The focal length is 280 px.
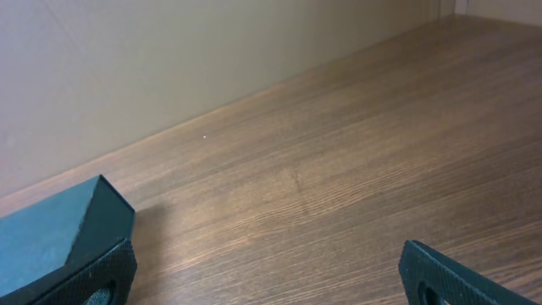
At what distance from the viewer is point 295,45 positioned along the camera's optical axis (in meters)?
0.59

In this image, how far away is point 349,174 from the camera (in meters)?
0.34

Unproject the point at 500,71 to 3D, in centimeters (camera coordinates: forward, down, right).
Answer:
(40.3, -11.8, 34.4)

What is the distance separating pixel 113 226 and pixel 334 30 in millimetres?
545

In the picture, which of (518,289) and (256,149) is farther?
(256,149)

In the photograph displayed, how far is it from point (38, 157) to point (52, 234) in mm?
412

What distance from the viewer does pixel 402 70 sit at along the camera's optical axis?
19.39 inches

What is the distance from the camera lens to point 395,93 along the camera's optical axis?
445 millimetres

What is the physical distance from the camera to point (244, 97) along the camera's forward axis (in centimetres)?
62.0

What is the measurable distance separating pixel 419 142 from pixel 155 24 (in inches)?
19.34

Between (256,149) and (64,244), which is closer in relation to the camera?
(64,244)

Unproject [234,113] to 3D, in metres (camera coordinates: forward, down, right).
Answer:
(0.574, -0.080, -0.071)

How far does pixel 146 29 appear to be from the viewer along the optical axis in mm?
512

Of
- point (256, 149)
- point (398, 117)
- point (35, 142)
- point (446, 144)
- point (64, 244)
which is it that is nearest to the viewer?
point (64, 244)

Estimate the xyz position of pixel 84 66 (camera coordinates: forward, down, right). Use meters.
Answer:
(0.524, -0.164, -0.355)

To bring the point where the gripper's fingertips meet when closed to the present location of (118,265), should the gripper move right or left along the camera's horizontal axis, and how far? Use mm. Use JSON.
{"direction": "left", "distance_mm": 46}

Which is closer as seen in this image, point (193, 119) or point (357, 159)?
point (357, 159)

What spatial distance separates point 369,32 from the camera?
0.60 meters

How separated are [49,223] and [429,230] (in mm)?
412

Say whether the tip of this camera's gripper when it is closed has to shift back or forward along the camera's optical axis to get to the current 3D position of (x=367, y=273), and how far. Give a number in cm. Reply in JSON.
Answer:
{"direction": "forward", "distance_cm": 14.7}

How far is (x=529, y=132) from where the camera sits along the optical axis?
0.991 ft

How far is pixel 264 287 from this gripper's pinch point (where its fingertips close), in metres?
0.19

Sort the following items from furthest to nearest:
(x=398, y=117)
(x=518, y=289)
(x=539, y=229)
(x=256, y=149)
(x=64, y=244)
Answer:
(x=256, y=149), (x=398, y=117), (x=64, y=244), (x=539, y=229), (x=518, y=289)

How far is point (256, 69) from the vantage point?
59.7 centimetres

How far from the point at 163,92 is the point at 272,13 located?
27.8cm

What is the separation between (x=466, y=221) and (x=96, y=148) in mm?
682

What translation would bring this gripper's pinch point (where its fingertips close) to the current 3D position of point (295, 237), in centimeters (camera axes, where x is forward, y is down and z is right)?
(19.9, 5.7, 2.9)
